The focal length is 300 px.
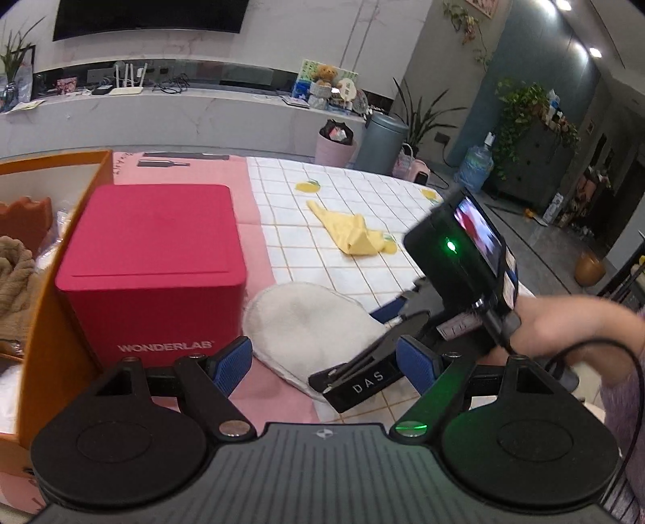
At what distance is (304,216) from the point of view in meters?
0.456

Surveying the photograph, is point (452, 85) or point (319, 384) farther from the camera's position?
point (452, 85)

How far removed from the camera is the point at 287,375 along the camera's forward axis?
0.831 ft

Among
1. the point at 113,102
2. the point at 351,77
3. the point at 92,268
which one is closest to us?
the point at 92,268

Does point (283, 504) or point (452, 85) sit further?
point (452, 85)

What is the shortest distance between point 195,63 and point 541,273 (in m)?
2.614

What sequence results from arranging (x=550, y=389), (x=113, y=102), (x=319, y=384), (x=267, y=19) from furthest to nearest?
(x=267, y=19) > (x=113, y=102) > (x=319, y=384) > (x=550, y=389)

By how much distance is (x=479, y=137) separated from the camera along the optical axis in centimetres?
231.5

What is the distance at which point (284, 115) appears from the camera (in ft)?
5.057

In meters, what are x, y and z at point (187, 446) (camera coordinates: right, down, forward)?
(-0.028, 0.037, 0.050)

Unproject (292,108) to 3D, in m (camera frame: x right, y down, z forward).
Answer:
(-0.172, -0.912, 1.527)

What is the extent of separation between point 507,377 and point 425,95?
7.963 feet

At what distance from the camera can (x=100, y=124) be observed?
1168 millimetres

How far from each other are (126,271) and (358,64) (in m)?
2.072

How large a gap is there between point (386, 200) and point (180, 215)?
47.3 centimetres

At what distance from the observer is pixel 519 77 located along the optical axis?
1.872 meters

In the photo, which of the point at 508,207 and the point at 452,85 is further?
the point at 508,207

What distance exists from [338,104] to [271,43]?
59.2 cm

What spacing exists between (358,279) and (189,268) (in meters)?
0.252

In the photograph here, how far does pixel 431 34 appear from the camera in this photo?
156.9 cm

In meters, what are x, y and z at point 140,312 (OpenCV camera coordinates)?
(-0.109, 0.026, 0.154)

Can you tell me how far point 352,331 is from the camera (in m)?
0.310

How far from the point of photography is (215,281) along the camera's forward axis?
16.1 cm
